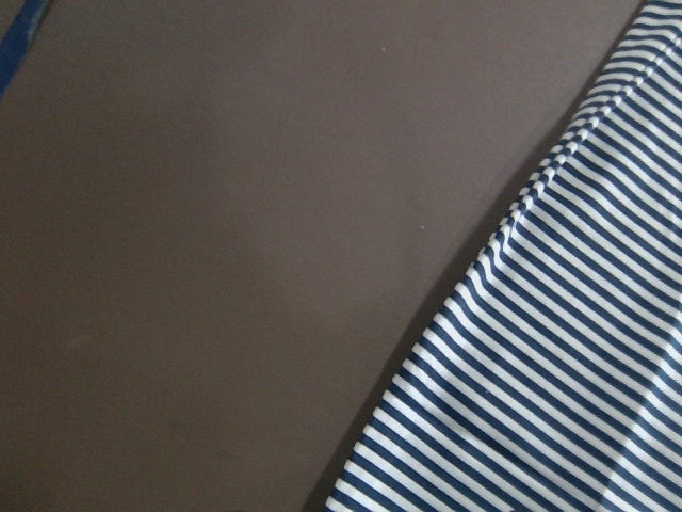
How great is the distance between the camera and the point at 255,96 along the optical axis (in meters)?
0.180

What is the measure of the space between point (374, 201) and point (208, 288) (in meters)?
0.067

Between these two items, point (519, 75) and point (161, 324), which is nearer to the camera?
point (161, 324)

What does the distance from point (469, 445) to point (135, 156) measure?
15.4 centimetres

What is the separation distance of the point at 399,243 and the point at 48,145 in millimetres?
127

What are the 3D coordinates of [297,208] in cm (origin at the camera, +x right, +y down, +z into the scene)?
(-1.6, -1.8, 17.7)

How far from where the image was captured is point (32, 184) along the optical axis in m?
0.170

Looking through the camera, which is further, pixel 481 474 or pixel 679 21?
pixel 679 21

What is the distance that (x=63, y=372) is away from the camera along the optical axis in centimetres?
16.5

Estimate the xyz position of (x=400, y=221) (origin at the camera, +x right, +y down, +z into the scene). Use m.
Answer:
(0.021, -0.014, 0.180)

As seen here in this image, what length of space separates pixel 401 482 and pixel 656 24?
0.654 feet

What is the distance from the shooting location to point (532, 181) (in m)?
0.177

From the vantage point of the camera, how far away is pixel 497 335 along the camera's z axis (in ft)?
0.578

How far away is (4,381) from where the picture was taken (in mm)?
163

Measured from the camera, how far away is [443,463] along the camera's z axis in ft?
0.558

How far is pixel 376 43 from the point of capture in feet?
0.610

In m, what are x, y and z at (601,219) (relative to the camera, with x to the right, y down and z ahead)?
(0.097, -0.015, 0.184)

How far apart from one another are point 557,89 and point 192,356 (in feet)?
0.551

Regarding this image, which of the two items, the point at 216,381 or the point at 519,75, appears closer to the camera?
the point at 216,381

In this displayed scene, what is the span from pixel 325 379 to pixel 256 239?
0.055 metres

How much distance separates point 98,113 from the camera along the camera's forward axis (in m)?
0.174
